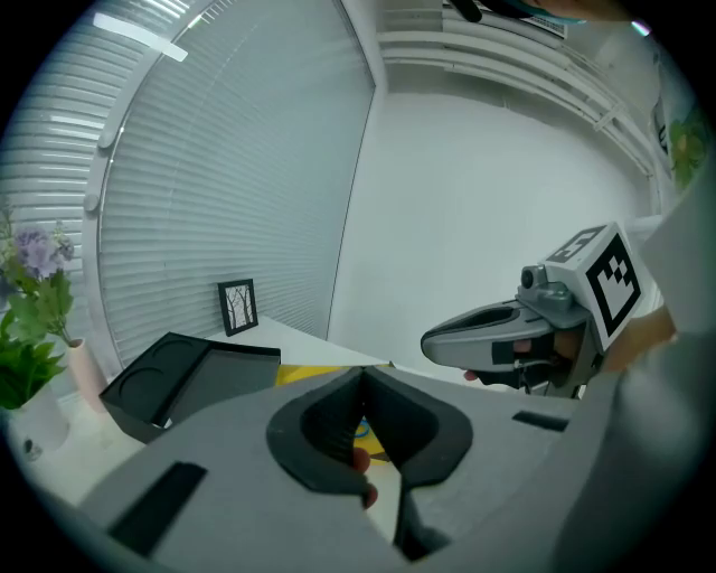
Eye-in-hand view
### Find the distance between point x=255, y=253 and the camera.
[a] 0.261 m
[b] 0.131 m
[c] 0.519 m
[c] 0.519 m

### Depth reading at point x=393, y=291?
[a] 2.053 m
[b] 1.068 m
[b] 1.068 m

### Tell which is farther away: point x=288, y=281 or point x=214, y=283.
[a] point x=214, y=283
[b] point x=288, y=281
[b] point x=288, y=281

### Give the 3D distance separating point x=393, y=291 and point x=288, y=281.
[a] 0.641 m
[b] 0.368 m
[a] 0.641 m

